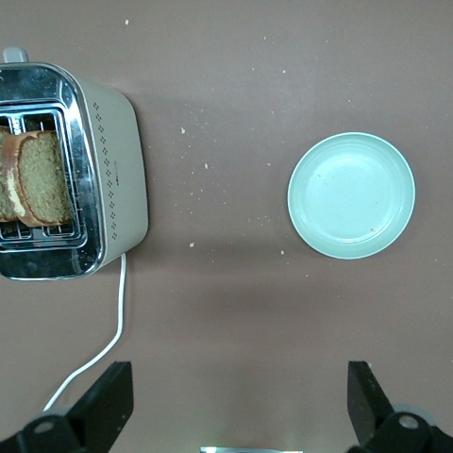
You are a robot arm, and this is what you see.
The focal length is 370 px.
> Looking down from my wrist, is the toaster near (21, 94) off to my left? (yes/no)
Yes.
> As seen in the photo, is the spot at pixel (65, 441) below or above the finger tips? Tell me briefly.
In the photo, the spot at pixel (65, 441) is below the finger tips.
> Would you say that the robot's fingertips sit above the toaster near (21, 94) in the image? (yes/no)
No.
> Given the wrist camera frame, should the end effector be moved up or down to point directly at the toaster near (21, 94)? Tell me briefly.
Go up to aim at the toaster near (21, 94).
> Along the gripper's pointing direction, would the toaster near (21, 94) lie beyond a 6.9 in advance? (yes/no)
Yes.
